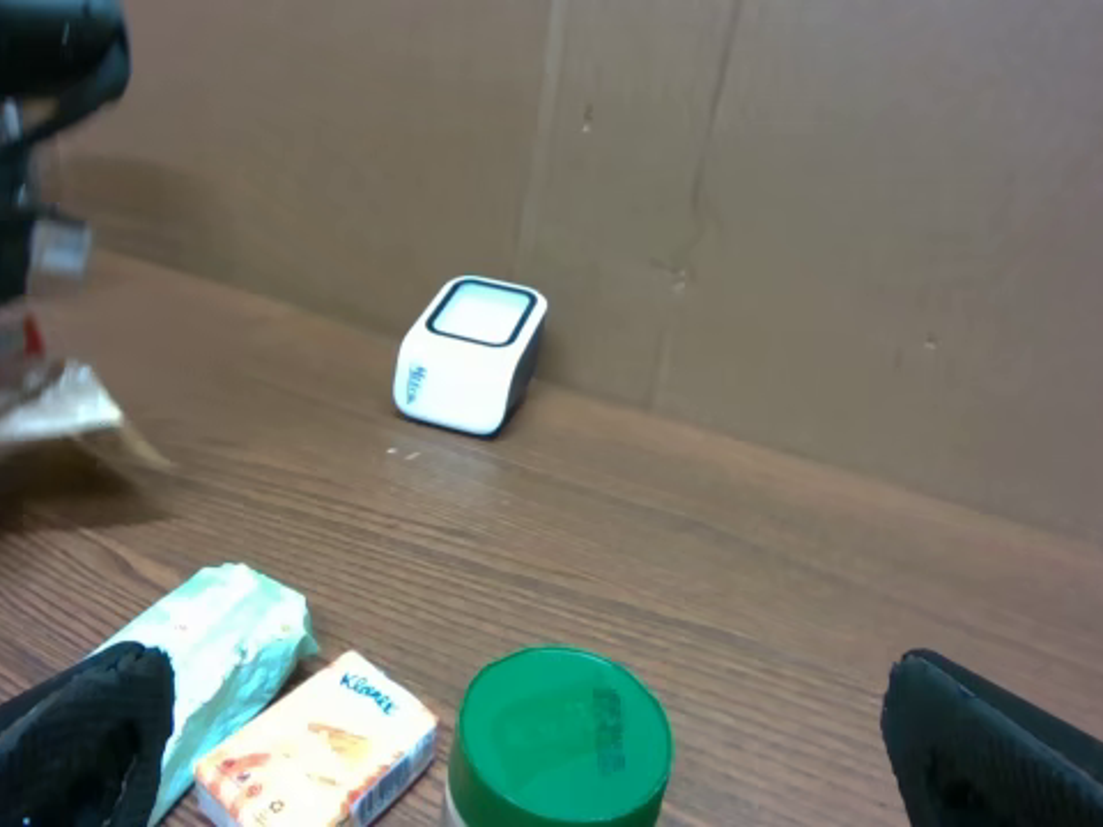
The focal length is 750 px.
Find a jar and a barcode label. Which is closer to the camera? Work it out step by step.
Jar: at (561, 747), depth ≈ 21.5 cm
Barcode label: at (403, 768), depth ≈ 27.7 cm
Comparison: 21.5 < 27.7
Answer: jar
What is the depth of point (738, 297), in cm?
59.3
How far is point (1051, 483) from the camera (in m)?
0.540
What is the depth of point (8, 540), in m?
0.385
